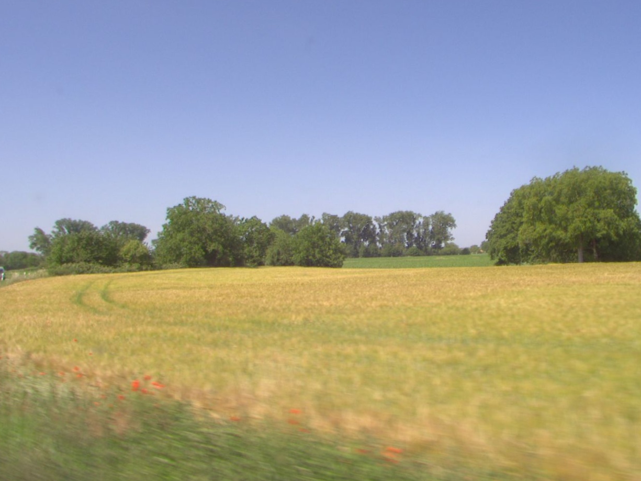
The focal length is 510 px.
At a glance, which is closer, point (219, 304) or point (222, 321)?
point (222, 321)

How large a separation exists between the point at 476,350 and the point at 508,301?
1089 cm

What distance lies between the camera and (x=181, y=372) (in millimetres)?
8955

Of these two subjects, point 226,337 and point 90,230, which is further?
point 90,230

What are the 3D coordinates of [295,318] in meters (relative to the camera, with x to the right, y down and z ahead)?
(-0.83, 2.53, 17.27)

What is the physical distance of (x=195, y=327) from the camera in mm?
14674

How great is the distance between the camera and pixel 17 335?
46.5ft

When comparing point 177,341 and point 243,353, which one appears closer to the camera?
point 243,353

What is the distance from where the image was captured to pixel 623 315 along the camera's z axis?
14410mm

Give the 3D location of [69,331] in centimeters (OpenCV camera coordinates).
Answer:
(-776, 272, 1639)

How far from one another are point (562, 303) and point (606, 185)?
215 feet

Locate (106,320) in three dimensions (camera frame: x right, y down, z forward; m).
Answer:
(-7.49, 2.73, 18.48)

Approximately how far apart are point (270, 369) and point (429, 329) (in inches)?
227

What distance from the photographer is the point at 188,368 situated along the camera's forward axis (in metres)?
9.05

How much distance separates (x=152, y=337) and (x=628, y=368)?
10.9m

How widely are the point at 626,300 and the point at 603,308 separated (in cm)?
344

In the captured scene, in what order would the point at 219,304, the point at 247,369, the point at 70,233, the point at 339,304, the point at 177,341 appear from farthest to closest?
the point at 70,233, the point at 219,304, the point at 339,304, the point at 177,341, the point at 247,369

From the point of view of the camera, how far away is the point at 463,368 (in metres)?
8.08

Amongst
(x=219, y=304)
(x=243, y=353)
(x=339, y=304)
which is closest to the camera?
(x=243, y=353)

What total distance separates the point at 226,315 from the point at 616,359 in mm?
13535

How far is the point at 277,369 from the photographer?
9.17 meters

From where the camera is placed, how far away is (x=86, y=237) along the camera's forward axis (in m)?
81.2

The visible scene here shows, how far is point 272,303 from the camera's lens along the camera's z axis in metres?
22.7
